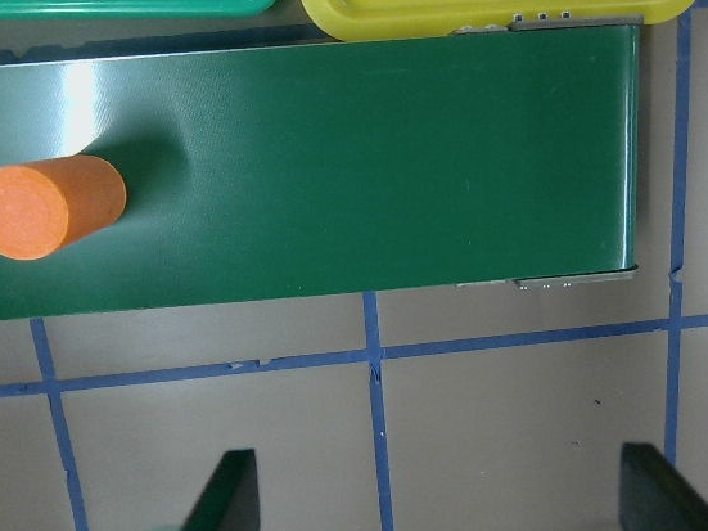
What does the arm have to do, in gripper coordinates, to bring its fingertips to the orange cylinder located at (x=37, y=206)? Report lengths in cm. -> Using the gripper's own axes, the move from the fingertips to the orange cylinder located at (x=37, y=206) is 18 cm left, 6 cm up and 12 cm forward.
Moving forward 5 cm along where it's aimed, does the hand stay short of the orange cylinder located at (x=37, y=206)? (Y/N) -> Y
